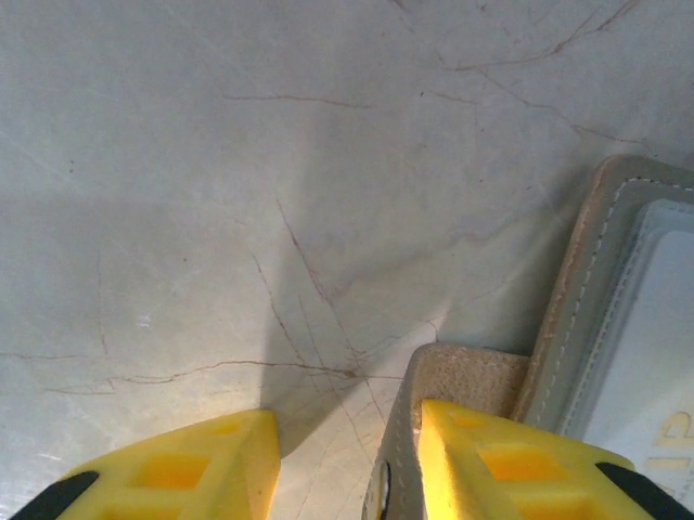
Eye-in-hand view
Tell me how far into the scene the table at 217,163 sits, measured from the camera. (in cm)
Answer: 7.1 centimeters
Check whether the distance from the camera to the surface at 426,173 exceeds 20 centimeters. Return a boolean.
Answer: False
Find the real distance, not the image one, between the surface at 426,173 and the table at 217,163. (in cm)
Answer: 3.6 centimeters
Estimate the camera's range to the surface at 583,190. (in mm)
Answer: 79 millimeters
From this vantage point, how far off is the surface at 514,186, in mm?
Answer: 78 millimeters
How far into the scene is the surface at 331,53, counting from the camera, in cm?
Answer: 6.8 centimeters
